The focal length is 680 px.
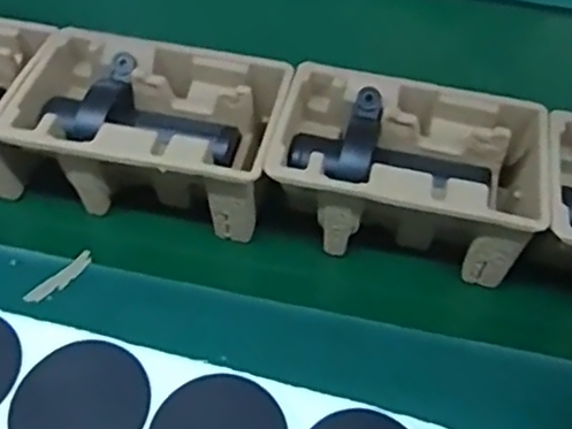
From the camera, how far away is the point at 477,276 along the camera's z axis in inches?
23.13

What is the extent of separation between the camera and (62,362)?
0.509 m

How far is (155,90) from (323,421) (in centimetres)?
32.2

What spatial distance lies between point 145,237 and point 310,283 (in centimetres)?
15.4

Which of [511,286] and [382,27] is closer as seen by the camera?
[511,286]

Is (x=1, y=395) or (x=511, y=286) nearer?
(x=1, y=395)

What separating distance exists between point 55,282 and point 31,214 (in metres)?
0.092

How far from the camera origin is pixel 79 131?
0.578m

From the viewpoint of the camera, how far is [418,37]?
3.414 ft

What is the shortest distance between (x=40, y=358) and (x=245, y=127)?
257 millimetres

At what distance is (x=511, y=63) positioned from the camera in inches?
40.45

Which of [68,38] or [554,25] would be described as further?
[554,25]

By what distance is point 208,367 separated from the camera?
508 millimetres

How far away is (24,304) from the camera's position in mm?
568

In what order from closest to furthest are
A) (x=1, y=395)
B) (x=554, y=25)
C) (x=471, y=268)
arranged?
(x=1, y=395) → (x=471, y=268) → (x=554, y=25)

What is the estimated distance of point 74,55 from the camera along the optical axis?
0.649 meters

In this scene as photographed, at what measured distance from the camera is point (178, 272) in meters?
0.596

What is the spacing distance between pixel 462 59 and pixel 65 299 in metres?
0.728

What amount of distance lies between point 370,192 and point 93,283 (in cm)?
25.0

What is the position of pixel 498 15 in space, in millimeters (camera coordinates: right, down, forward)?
(312, -292, 965)

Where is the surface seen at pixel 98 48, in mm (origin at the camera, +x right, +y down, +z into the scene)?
(-173, -154, 623)

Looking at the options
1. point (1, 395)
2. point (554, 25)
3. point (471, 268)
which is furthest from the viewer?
point (554, 25)

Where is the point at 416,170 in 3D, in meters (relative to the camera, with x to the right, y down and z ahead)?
(0.106, -0.036, 0.543)
